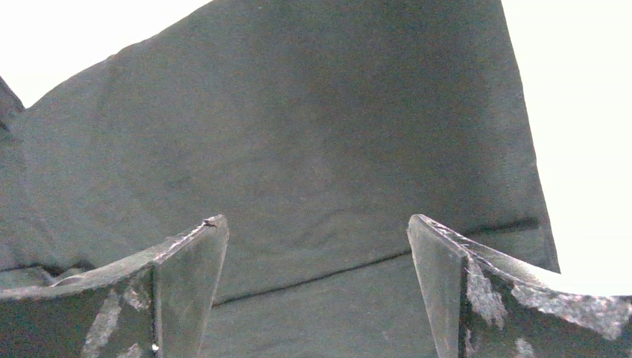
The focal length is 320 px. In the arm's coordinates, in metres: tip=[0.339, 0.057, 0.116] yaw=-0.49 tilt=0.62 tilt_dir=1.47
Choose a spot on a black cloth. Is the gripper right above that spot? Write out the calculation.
Black cloth: pixel (317, 118)
Going straight down, the gripper lands at: (356, 164)
Offset right in the picture ≈ -0.031 m
Offset up in the picture ≈ 0.035 m
Picture right, in the arm's axes = (cos(yaw), sin(yaw)) = (cos(-0.49), sin(-0.49)) = (0.882, -0.471)
Picture up, in the arm's axes = (-sin(yaw), cos(yaw)) = (0.471, 0.882)
Move = offset right * picture right + offset up * picture up = -0.031 * (0.882, -0.471) + 0.035 * (0.471, 0.882) = (-0.011, 0.045) m
Target = tip + move = (0.339, 0.057) + (-0.011, 0.045) = (0.328, 0.102) m
Distance to move = sqrt((-0.011)^2 + 0.045^2) = 0.046 m
Lined up (within 0.02 m)? 0.046 >= 0.02, so no
